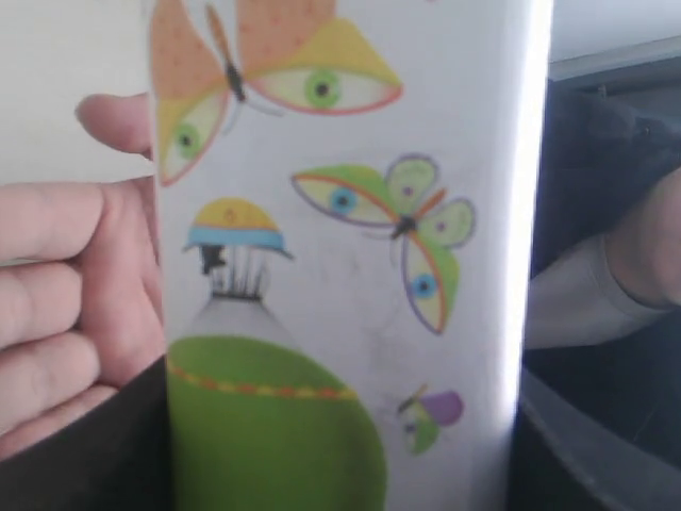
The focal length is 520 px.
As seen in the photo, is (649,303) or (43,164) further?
(649,303)

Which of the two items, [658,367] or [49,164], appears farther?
[658,367]

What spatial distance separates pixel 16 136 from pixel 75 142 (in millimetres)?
27

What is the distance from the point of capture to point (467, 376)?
7.7cm

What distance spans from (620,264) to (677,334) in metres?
0.096

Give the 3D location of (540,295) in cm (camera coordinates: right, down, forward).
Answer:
(23.3, 7.4, 61.0)

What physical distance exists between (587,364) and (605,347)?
2.7 cm

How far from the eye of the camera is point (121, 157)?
0.912 ft

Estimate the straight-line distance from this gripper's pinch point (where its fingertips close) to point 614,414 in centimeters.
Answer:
56.2

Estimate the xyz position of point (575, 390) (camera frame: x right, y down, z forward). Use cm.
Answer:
(26.5, 17.8, 59.3)

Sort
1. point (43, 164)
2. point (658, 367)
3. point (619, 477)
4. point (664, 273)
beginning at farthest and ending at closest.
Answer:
point (658, 367) → point (664, 273) → point (43, 164) → point (619, 477)

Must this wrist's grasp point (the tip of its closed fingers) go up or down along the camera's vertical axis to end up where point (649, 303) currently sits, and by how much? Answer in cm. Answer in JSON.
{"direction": "down", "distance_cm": 4.3}

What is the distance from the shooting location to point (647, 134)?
0.550 metres

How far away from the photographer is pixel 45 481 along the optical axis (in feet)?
0.206

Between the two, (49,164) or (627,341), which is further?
(627,341)

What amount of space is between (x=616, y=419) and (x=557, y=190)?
0.835 ft

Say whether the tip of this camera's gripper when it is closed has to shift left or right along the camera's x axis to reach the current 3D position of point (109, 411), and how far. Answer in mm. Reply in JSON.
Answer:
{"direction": "left", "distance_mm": 37}

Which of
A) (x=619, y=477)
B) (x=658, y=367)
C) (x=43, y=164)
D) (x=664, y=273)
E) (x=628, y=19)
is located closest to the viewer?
(x=619, y=477)

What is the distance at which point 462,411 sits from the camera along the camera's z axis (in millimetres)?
77

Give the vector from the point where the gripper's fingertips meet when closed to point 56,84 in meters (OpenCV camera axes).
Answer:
(-0.135, -0.101, 0.131)

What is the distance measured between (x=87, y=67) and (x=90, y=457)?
244mm

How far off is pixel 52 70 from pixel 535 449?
0.851 ft

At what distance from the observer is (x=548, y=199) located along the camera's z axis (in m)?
0.559

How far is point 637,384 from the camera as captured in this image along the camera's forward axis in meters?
0.565

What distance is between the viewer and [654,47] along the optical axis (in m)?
1.005

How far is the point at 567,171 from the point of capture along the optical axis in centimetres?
55.6

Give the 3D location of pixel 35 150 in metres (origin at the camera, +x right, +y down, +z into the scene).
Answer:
(-0.136, -0.036, 0.238)
